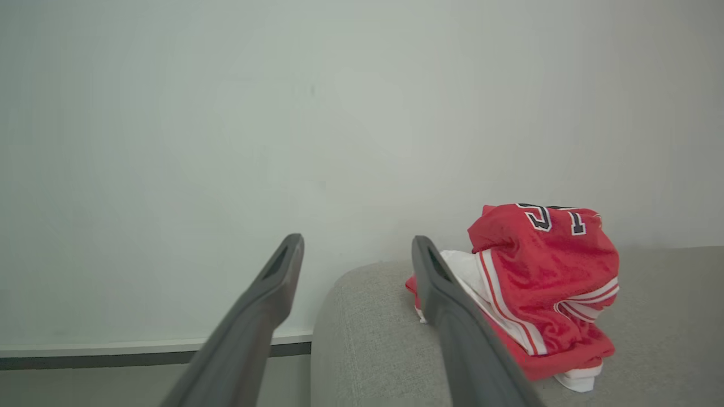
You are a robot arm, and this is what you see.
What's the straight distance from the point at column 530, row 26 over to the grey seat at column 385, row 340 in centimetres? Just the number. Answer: 57.0
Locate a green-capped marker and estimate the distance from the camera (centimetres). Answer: Not in this picture.
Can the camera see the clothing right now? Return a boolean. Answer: True
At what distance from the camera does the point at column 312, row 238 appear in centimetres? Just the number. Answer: 56.0
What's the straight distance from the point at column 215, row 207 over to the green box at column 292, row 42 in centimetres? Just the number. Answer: Not in the image.
